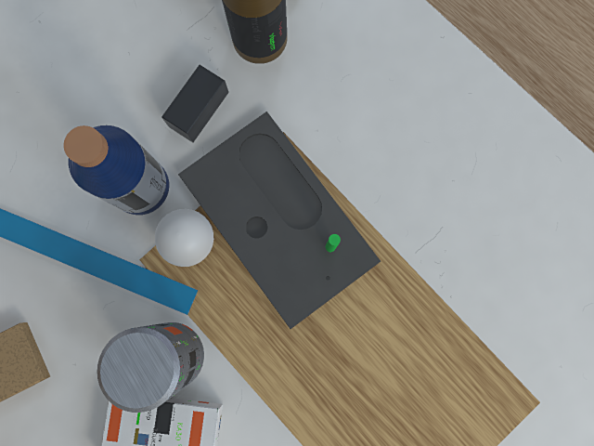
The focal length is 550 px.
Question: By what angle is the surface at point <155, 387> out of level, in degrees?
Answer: About 0 deg

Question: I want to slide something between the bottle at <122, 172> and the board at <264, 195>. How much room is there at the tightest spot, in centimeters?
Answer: About 1.2 cm

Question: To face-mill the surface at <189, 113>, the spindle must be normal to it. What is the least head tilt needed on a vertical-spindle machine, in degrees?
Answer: About 0 deg

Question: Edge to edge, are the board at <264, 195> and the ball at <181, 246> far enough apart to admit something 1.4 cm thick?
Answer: No

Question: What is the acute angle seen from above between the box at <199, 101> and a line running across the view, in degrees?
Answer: About 57 deg

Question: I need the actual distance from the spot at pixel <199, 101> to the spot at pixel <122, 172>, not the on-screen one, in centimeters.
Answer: About 13.5 cm

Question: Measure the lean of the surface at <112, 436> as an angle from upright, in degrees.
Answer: About 90 deg

